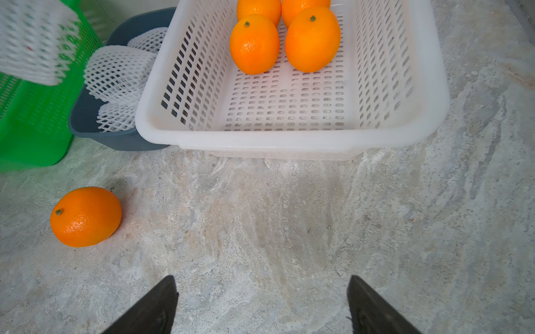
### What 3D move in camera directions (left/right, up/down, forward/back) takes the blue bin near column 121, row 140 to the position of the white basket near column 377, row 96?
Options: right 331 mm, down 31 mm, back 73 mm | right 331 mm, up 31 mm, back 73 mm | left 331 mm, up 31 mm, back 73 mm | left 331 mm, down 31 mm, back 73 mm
right 331 mm, up 31 mm, back 73 mm

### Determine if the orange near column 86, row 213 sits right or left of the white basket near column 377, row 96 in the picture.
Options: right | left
left

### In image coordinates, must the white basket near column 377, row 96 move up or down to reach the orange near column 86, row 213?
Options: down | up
down

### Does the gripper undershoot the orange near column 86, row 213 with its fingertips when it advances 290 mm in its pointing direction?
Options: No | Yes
No

